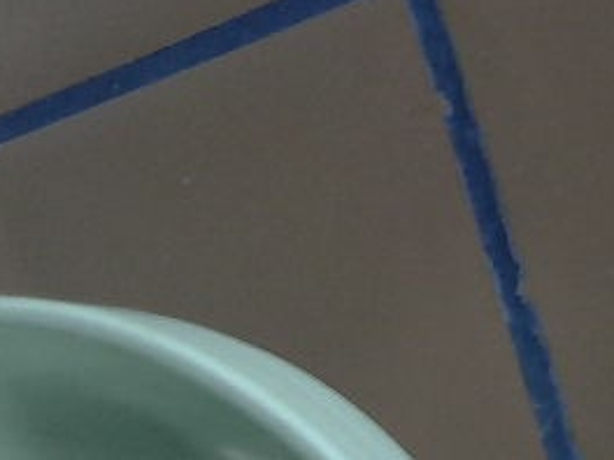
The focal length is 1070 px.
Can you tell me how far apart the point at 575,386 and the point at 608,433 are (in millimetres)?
16

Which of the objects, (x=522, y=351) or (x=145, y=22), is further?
(x=145, y=22)

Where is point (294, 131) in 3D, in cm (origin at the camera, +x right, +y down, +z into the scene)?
(-0.4, -3.2, 34.5)

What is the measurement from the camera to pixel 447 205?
1.057 ft

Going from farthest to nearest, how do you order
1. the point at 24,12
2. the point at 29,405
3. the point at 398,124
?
the point at 24,12 > the point at 398,124 > the point at 29,405

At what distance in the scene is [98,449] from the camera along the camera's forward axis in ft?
0.629

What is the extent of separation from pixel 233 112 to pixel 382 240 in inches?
2.61

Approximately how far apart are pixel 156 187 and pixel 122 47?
0.049m

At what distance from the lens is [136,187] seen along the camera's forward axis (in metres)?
0.376

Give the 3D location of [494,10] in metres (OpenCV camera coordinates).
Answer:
(0.054, -0.064, 0.308)

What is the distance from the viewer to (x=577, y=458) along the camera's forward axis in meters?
0.311

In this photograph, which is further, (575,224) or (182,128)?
(182,128)

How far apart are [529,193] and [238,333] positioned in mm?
111

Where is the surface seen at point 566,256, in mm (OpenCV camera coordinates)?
(75, 8, 306)

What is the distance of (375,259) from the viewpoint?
0.336 m

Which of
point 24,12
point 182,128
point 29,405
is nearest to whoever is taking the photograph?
point 29,405

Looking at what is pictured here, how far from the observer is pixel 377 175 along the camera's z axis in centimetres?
33.2

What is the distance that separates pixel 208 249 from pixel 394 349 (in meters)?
0.073

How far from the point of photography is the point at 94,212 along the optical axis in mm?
386

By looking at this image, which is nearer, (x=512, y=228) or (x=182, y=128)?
(x=512, y=228)

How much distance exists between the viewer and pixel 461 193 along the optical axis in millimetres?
319

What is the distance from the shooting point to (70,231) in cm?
39.2

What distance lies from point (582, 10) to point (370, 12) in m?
0.066
